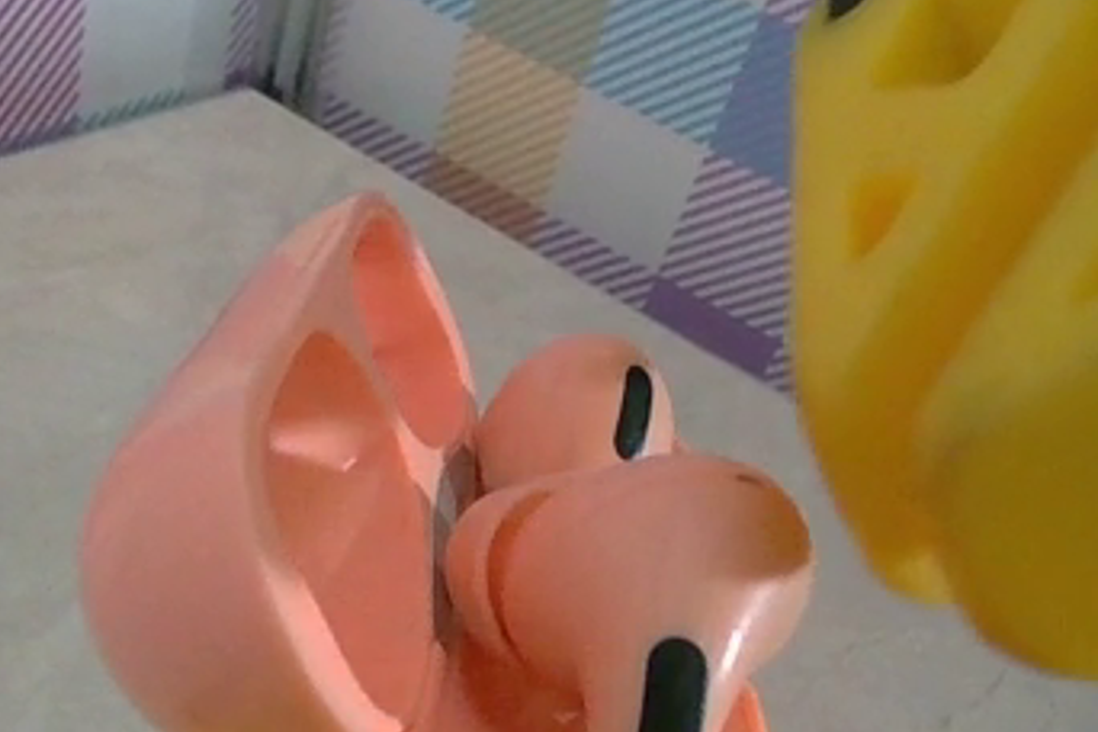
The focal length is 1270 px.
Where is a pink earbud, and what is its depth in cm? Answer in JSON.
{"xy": [637, 585], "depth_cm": 6.6}
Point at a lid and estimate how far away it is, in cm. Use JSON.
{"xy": [261, 553], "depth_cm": 5.5}
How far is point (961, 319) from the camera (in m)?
0.063
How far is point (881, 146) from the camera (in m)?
0.071
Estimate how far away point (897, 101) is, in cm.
7.3
